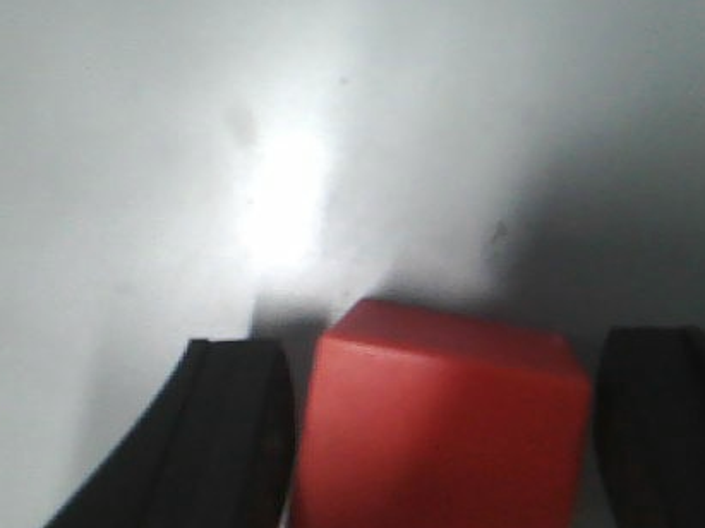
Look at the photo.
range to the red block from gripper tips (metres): 0.017
